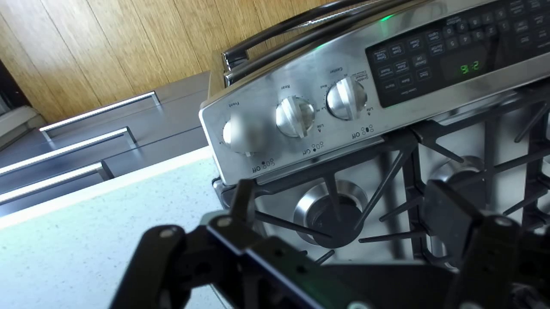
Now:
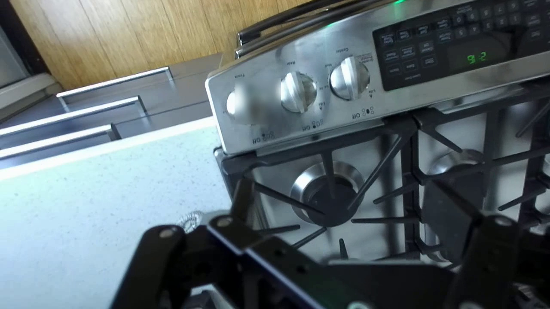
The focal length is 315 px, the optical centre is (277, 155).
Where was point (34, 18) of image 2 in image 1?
[10, 51]
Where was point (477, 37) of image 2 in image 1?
[468, 47]
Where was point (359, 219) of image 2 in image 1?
[366, 238]
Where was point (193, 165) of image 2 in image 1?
[191, 199]
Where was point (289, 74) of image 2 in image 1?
[285, 99]
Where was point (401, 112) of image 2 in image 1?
[400, 127]
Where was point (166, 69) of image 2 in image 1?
[153, 94]
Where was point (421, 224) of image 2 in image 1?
[428, 236]
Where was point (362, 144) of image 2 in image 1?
[363, 164]
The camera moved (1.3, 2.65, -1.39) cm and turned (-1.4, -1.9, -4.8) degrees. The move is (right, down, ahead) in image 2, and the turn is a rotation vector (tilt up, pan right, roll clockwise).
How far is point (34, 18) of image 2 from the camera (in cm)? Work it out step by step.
Match in image 1: (10, 51)
Lens distortion: small
With the camera's turn undone = (10, 51) rotated by (1.4, 1.9, 4.8) degrees = (35, 24)
Disparity in y = 24 - 18 = 6 px, too small to triangulate
Estimated depth ≈ 115.3 cm
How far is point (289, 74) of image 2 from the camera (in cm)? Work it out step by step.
Match in image 1: (285, 99)
Lens distortion: small
With the camera's turn undone = (285, 99) rotated by (1.4, 1.9, 4.8) degrees = (301, 92)
Disparity in y = 92 - 74 = 18 px
Pixels from centre = 92 - 155 = -63 px
Depth = (focal length * move down - pixels from centre * move ahead) / disparity = (315 * 2.65 - (-63) * (-1.39)) / 18 = (834.75 - 87.57) / 18 = 747.18 / 18 = 41.5 cm
